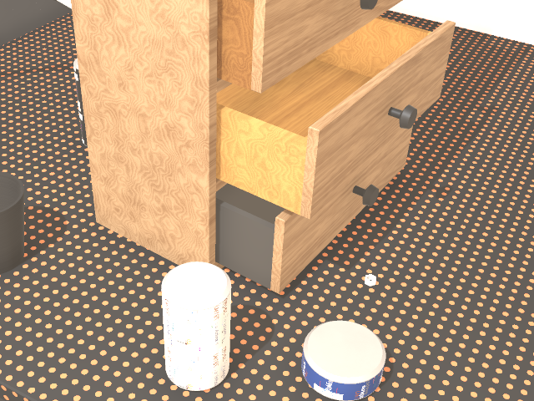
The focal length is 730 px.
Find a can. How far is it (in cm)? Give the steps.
Position in the image: (196, 325)
Endpoints: (196, 261), (196, 390)
Apparent span = 390 - 261 = 129 px
True span ~ 13.2 cm
Distance = focal length * true span / apparent span = 730 * 13.2 / 129 = 74.7 cm
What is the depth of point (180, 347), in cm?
70.3
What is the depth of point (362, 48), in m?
1.003
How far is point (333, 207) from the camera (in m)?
0.884
